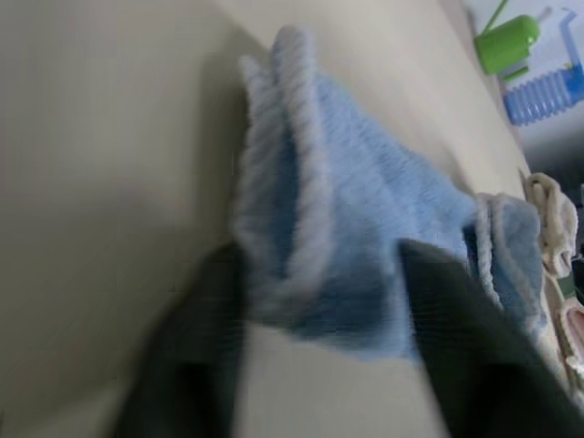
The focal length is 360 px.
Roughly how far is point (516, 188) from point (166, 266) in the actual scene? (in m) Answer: 0.61 metres
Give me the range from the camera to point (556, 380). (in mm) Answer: 65 millimetres
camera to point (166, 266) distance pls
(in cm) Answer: 8 centimetres
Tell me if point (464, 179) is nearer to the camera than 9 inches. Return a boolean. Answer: false
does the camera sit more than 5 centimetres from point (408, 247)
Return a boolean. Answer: true
